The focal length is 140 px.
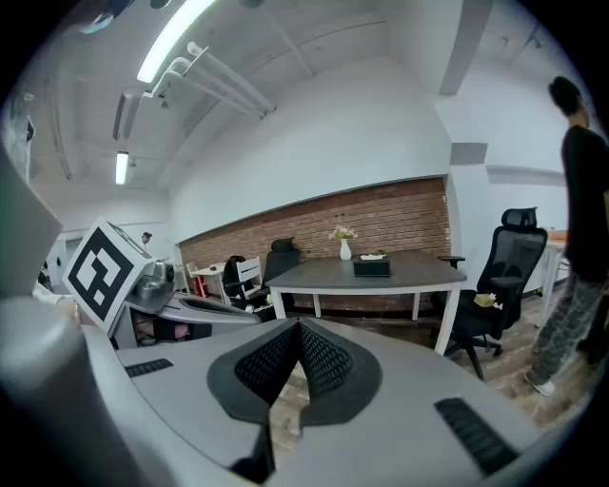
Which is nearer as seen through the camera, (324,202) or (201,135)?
(324,202)

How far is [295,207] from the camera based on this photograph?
1683mm

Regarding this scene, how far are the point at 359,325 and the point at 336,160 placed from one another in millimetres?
1734

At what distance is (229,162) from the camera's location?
1.87 meters

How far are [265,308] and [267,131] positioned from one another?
2.10 m

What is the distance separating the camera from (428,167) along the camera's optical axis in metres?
0.94

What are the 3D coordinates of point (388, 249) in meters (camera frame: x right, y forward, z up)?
(0.859, 1.321, -0.029)

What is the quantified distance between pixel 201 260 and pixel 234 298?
1.90 m

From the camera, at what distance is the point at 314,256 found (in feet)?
5.47

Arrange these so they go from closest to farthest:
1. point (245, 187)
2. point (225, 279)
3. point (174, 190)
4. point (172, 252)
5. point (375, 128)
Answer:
point (375, 128)
point (225, 279)
point (245, 187)
point (174, 190)
point (172, 252)

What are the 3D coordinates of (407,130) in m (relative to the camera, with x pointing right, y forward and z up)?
(0.980, 0.948, 1.092)

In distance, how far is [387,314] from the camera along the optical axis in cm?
135.7

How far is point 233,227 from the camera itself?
2.17 metres

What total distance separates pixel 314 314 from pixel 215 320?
1822 millimetres

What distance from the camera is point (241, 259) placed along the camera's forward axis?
68.44 inches

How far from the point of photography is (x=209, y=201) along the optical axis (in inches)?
85.48

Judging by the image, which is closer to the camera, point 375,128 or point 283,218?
point 375,128

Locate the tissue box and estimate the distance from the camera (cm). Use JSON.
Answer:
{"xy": [370, 266], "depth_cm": 77.3}
